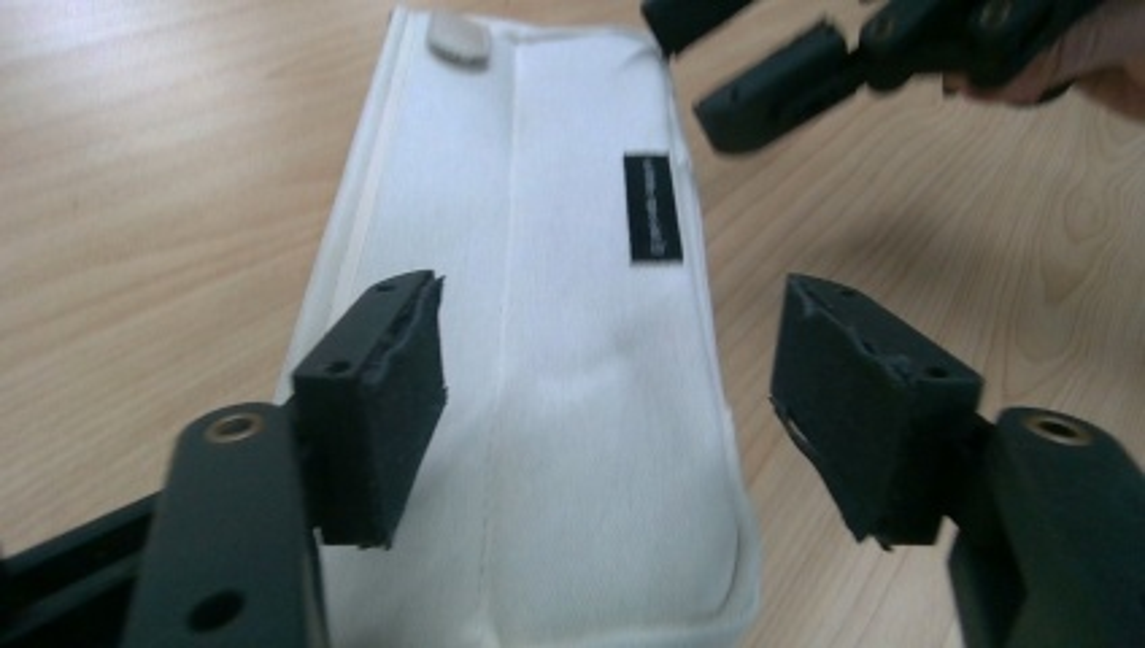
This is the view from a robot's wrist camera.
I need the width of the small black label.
approx. 0.5 in
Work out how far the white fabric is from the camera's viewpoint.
approx. 4.3 in
